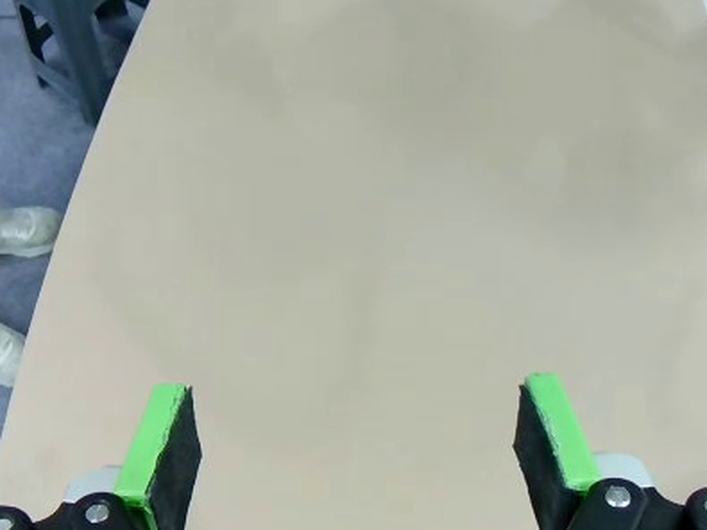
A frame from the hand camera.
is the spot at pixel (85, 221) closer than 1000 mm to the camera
Yes
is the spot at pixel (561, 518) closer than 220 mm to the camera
Yes
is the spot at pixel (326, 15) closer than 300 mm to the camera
No
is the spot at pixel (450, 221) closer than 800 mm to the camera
Yes
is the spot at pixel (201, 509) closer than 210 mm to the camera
No
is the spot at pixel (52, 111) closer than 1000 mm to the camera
No
